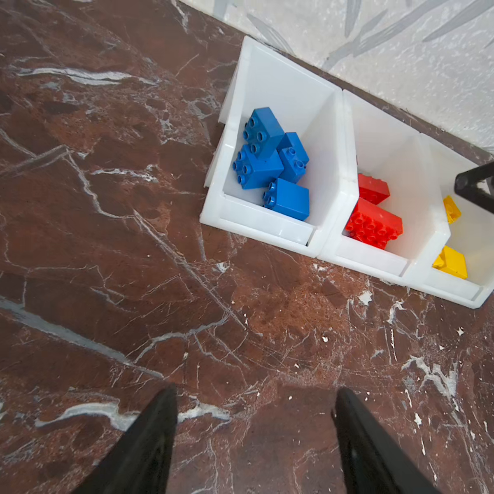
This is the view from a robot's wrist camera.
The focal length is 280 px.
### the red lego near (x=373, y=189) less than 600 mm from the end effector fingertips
Yes

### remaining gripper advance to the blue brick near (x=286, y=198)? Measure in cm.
That'd be 21.0 cm.

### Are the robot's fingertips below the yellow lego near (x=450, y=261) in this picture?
Yes.

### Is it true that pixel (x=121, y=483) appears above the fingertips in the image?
No.

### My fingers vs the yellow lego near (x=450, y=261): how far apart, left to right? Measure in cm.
25.4 cm to the right, roughly.

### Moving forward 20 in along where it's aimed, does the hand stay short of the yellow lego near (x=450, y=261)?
No

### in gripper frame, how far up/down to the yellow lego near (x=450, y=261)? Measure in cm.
It's 9.0 cm down.

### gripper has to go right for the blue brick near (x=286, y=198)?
Yes

